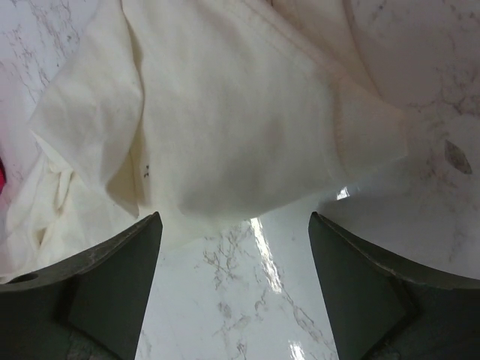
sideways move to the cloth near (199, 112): 0.7 in left
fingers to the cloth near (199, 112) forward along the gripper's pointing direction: 1.7 in
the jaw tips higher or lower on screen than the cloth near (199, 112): lower
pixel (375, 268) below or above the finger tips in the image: below
